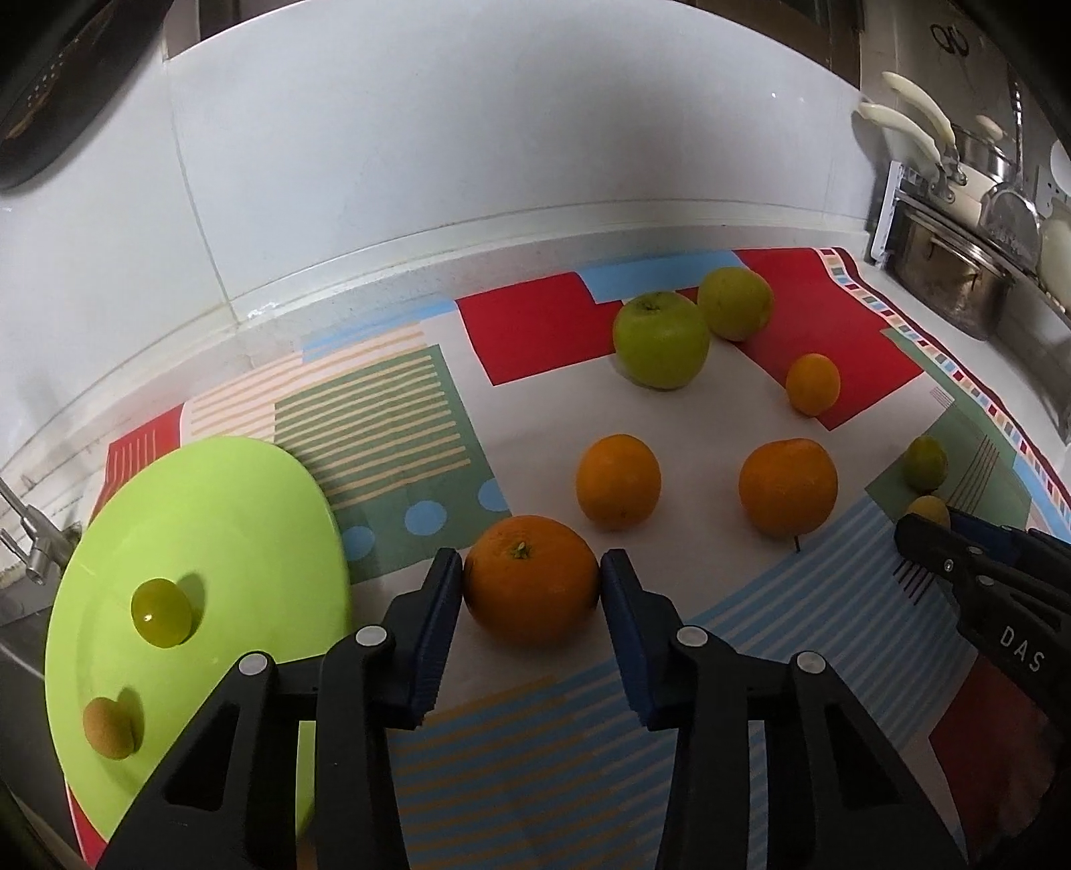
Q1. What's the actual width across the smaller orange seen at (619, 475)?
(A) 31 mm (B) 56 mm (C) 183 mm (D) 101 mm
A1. (A)

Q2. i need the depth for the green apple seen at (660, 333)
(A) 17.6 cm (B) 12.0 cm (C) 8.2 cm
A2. (A)

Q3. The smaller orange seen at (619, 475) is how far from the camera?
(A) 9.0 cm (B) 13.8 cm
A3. (B)

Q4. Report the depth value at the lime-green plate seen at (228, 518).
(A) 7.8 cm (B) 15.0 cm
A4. (B)

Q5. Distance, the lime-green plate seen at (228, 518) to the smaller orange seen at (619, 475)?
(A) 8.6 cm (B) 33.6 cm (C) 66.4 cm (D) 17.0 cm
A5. (D)

